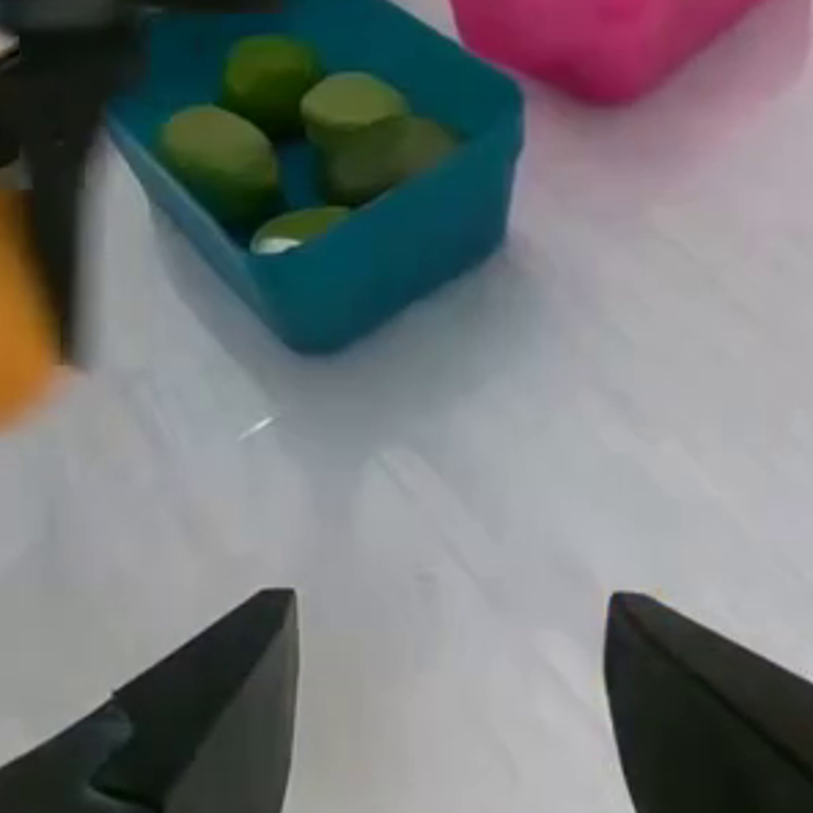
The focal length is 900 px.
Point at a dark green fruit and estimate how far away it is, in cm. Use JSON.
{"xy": [399, 146], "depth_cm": 35.1}
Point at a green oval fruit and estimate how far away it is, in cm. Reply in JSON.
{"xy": [215, 149], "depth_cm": 37.9}
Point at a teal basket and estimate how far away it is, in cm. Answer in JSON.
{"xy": [330, 287], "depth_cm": 32.9}
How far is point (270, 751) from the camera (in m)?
0.087
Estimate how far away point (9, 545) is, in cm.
34.1
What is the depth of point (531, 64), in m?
0.425
